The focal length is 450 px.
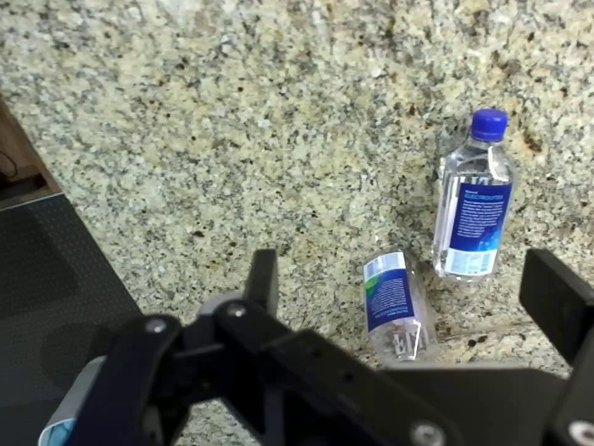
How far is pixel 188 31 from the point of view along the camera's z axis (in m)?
0.431

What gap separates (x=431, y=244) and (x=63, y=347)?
188.0cm

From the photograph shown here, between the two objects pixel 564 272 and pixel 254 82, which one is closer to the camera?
pixel 564 272

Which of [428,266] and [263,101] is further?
[428,266]

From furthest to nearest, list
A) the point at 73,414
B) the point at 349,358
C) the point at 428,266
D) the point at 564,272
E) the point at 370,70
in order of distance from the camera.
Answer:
the point at 73,414
the point at 428,266
the point at 370,70
the point at 564,272
the point at 349,358

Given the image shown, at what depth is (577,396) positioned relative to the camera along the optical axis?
75mm

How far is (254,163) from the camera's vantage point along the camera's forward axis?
0.494 meters

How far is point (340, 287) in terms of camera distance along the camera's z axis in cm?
57.0

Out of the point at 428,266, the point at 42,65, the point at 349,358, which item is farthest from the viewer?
the point at 428,266

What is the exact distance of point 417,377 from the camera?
0.308 ft

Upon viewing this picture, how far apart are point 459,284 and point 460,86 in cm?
24.1

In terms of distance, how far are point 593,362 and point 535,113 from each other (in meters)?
0.414

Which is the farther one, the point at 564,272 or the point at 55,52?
the point at 55,52

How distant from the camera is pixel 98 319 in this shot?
184.2 centimetres

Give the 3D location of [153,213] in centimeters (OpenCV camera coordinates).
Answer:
(-16.7, -1.1, 53.9)

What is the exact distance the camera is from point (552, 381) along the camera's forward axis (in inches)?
3.51

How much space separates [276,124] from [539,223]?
31.2cm

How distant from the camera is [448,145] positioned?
1.516ft

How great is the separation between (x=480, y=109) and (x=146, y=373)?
0.429 meters

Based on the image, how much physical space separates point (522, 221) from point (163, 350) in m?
0.488

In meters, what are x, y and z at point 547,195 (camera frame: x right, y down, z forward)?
(0.271, -0.030, 0.479)

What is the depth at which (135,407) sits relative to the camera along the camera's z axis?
3.33 inches

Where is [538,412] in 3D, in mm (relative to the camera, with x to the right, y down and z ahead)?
(45, 35, 82)
